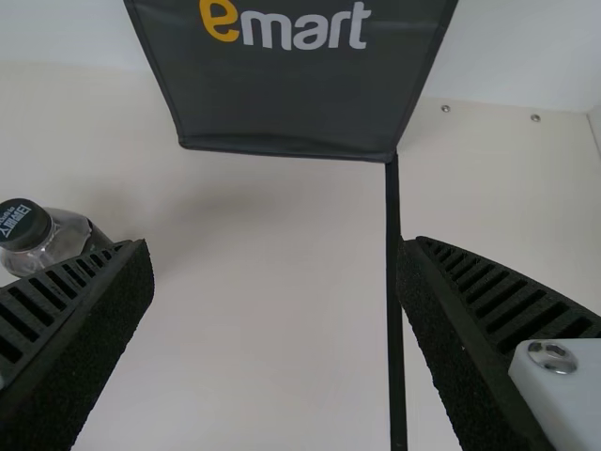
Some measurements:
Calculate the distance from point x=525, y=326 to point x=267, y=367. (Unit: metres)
approx. 0.355 m
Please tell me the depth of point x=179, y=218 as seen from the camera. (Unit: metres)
approx. 0.463 m
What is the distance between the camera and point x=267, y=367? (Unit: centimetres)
approx. 39.3 cm
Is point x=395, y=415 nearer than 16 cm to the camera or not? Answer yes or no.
no
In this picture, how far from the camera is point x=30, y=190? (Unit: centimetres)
approx. 47.0 cm
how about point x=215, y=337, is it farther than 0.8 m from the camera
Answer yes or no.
no
